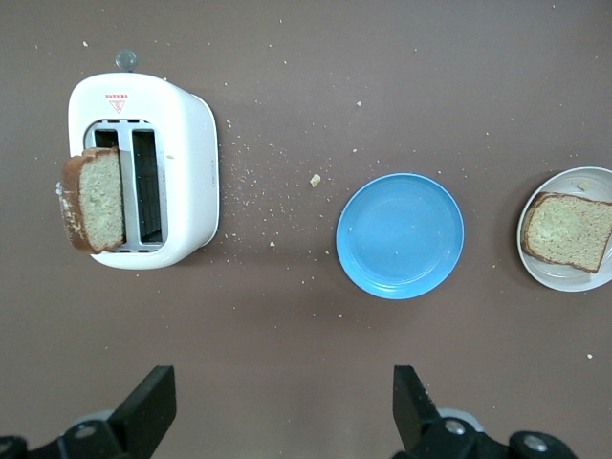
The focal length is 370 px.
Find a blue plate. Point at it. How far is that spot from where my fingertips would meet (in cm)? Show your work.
Where the fingertips would meet: pixel (285, 373), depth ≈ 16.4 cm
Blue plate: pixel (400, 225), depth ≈ 58.5 cm
Ahead = object depth - fingertip depth = 58.5 - 16.4 = 42.1 cm
Right of the fingertips ≈ 15.4 cm
Down from the fingertips ≈ -7.6 cm
Total distance = √(ahead² + right² + down²) = √(42.1² + 15.4² + (-7.6)²) = 45.5 cm
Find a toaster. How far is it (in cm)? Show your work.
Location: (160, 126)
Edges: (140, 73), (149, 267)
Size in pixels = √((149 - 140)² + (267 - 73)²) = 194 px
True size ≈ 21.6 cm
Distance from the camera = focal length · true size / size in pixels = 370 · 21.6 / 194 = 41.2 cm
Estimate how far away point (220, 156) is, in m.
0.57
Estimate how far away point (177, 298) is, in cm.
61.0
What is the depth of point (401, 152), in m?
0.57
